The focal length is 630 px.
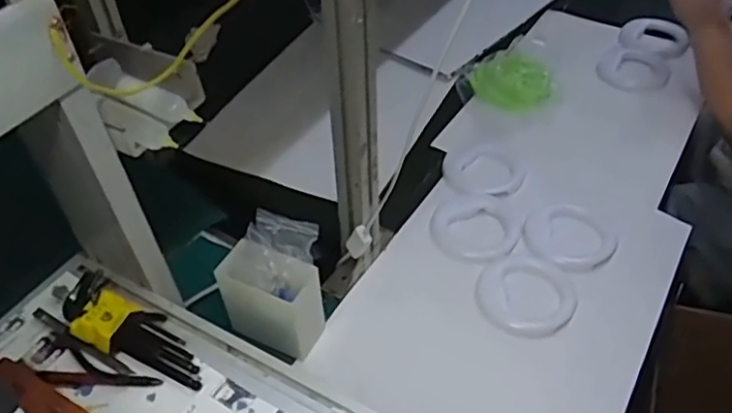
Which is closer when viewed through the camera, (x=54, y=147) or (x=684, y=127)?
(x=54, y=147)

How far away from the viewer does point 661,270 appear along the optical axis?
2.952 feet

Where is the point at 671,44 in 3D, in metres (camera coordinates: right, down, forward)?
(0.635, -0.337, 1.300)

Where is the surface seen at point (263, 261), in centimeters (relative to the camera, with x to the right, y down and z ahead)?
(-11.8, 6.3, 72.5)

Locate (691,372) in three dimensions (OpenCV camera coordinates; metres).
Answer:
(0.685, 0.349, 1.314)

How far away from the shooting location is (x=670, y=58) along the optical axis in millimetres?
1266

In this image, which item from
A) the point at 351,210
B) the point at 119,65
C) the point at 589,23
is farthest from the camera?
the point at 589,23

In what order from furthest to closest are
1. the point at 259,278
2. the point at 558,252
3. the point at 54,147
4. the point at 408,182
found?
the point at 408,182 > the point at 558,252 > the point at 259,278 > the point at 54,147

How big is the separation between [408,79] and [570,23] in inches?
17.39

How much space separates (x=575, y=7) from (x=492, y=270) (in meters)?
0.82

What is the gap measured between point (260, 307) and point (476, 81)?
677 mm

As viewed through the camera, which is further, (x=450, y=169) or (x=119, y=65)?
(x=450, y=169)

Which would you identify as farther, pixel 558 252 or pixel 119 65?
pixel 558 252

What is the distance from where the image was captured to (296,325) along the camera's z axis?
2.506 ft

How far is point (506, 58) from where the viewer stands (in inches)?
47.60

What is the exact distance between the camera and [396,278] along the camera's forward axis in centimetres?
89.8

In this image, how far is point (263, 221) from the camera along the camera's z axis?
0.74 m

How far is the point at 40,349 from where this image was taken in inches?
25.62

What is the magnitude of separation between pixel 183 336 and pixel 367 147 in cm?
29.9

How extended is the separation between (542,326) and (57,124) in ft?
2.04

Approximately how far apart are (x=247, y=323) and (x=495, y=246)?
377 mm

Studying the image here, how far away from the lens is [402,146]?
1.04 metres

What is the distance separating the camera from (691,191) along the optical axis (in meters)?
1.23
